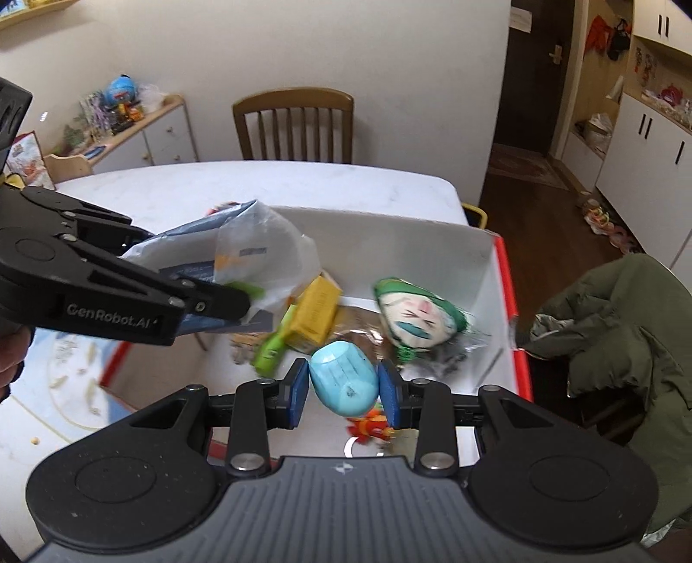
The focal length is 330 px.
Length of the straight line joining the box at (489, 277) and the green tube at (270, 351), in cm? 21.5
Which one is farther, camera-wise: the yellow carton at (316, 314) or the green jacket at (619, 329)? green jacket
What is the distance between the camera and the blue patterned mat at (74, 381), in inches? 11.0
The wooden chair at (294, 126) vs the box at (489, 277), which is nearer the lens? box
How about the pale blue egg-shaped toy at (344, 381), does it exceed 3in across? No.
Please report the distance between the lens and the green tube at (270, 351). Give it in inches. 11.6
